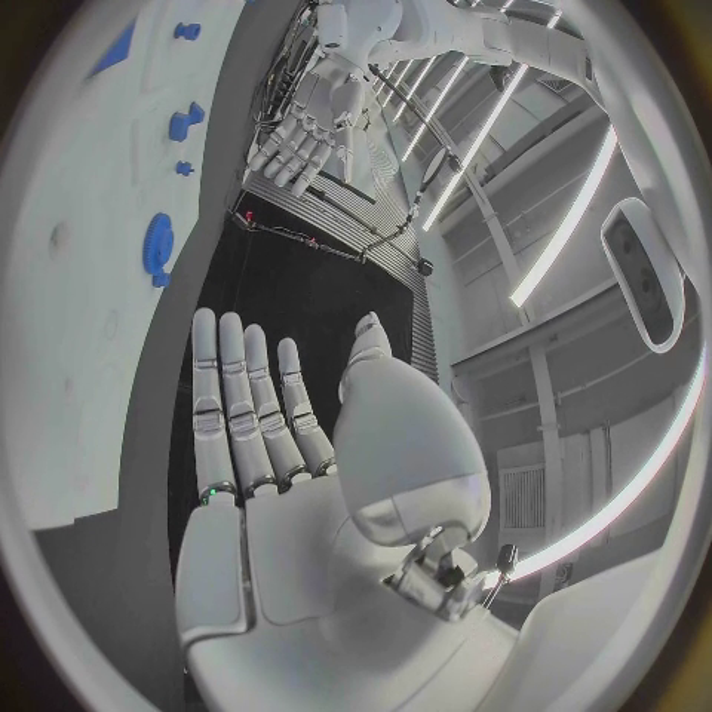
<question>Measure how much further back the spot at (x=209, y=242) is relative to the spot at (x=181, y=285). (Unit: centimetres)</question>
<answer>15.6 cm.</answer>
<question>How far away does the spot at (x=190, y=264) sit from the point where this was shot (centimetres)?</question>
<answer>35.0 cm.</answer>
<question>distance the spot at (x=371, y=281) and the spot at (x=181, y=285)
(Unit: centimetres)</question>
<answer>108.3 cm.</answer>
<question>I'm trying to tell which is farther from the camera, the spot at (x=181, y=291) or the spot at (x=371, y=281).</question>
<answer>The spot at (x=371, y=281).</answer>
